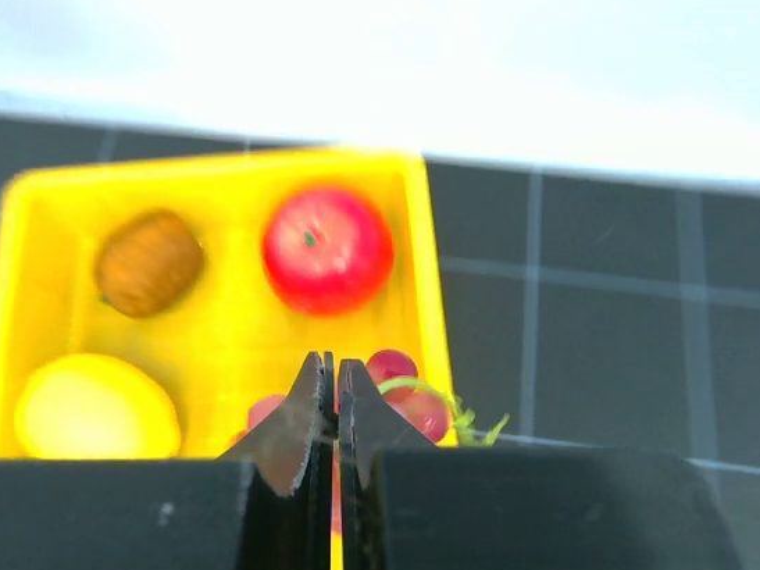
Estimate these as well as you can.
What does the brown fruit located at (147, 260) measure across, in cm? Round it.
6 cm
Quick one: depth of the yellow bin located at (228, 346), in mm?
347 mm
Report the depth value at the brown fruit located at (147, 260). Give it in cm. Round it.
32 cm
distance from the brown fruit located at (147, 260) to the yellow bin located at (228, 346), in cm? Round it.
7 cm
